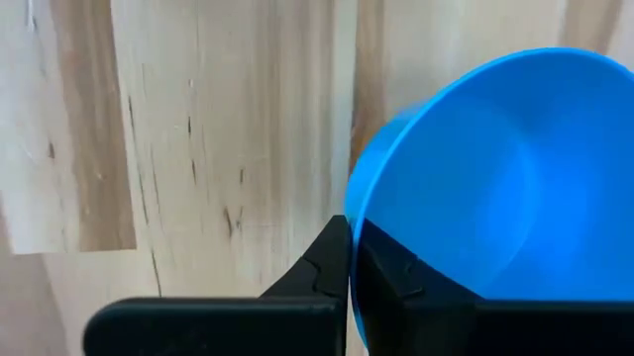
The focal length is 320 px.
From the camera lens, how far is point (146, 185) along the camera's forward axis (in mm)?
130

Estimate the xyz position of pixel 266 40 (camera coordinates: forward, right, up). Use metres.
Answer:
(0.126, -0.021, 0.056)

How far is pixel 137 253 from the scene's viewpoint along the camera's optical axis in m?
0.136

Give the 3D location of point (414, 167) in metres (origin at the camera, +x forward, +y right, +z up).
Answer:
(0.122, 0.036, 0.005)

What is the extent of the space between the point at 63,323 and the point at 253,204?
96 mm

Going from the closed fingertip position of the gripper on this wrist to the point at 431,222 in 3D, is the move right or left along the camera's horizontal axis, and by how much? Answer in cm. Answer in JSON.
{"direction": "right", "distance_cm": 3.6}

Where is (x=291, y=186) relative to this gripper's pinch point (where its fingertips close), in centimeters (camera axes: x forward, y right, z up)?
(3.3, -2.2, 1.7)

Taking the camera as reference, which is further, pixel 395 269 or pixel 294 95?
pixel 294 95

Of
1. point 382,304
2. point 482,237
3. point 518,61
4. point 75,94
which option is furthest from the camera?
point 482,237

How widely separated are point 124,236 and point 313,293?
109 mm

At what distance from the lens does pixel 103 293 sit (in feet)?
0.449

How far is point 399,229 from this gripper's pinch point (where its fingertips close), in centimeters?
2.8

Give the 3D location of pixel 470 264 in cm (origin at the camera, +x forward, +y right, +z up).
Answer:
(13.8, 6.5, -3.6)

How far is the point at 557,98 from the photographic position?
11.1 cm

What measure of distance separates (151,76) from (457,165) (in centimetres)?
12.4

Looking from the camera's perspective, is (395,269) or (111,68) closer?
(395,269)

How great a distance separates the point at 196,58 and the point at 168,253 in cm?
8.2

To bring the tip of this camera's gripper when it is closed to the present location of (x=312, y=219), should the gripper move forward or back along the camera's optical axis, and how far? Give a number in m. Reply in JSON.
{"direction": "forward", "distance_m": 0.039}

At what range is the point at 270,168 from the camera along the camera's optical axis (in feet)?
0.456

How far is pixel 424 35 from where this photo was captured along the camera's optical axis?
0.455ft

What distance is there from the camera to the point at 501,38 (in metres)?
0.146

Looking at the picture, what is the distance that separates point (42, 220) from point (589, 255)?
217 millimetres

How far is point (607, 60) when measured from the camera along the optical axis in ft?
0.312

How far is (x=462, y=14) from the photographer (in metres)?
0.140

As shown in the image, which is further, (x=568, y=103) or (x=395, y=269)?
(x=568, y=103)

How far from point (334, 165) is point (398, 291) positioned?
0.089 meters

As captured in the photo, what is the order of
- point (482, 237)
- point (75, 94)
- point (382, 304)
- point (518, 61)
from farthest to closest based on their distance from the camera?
point (482, 237)
point (75, 94)
point (518, 61)
point (382, 304)
